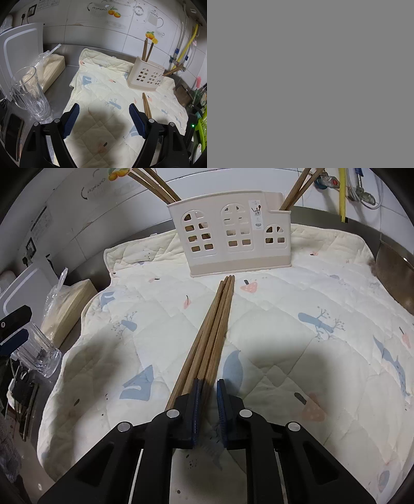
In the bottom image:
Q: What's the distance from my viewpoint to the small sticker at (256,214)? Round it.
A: Close to 17 cm.
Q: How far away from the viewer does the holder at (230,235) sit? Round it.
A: Maybe 21 cm.
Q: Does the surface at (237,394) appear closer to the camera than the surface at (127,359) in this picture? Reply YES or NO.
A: YES
